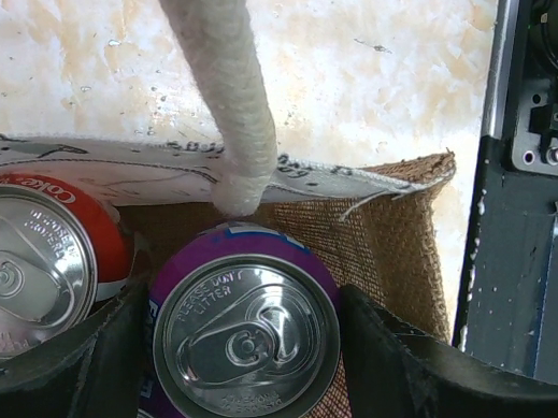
Input: Which way is the coarse-woven canvas bag at <167, 153>, left or right of the gripper jaws?
Output: left
Input: tool tip to the purple can at <245, 335>, distance please
(in mm)
Output: 33
